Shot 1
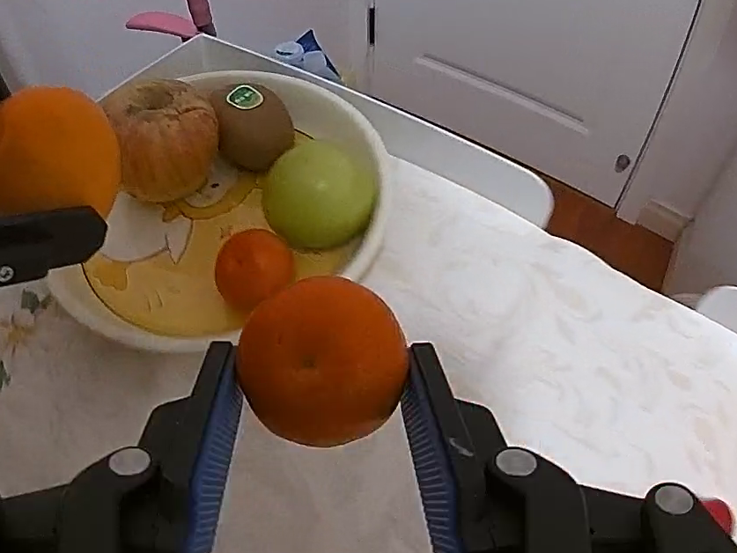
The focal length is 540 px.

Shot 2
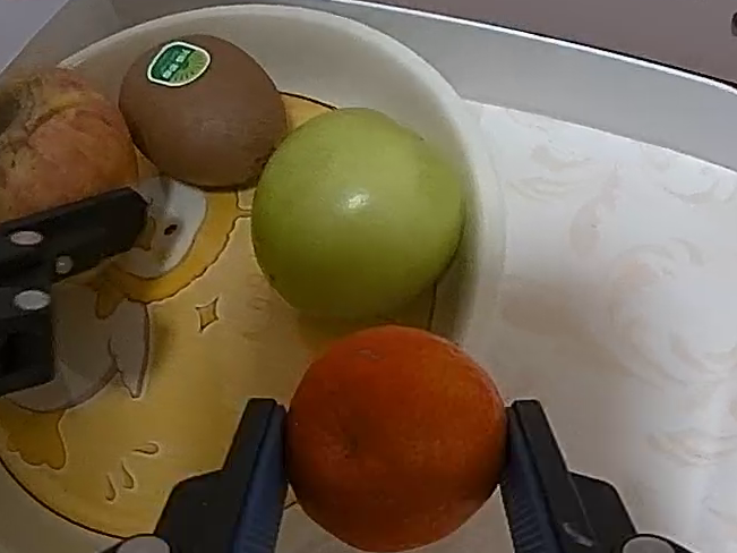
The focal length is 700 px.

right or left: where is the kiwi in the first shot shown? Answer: Left.
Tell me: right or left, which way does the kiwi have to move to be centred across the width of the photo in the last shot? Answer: Right.
